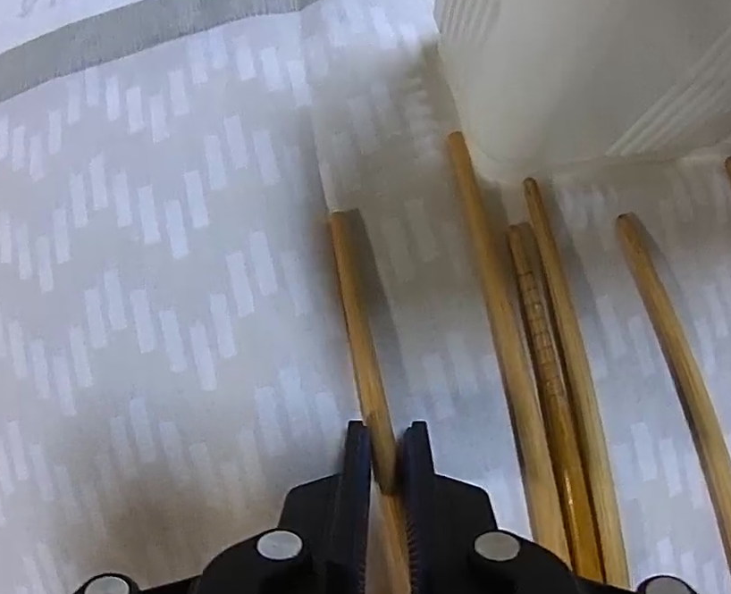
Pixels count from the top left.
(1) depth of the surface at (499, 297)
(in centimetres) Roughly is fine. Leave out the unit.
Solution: 13
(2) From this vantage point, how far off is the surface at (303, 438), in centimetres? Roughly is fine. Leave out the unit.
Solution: 13
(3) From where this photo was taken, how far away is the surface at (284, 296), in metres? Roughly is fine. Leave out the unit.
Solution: 0.13
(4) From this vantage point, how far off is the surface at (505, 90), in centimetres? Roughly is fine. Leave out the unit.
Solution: 10
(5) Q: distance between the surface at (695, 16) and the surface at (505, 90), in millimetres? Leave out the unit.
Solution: 42
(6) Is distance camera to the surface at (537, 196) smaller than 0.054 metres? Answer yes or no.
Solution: no
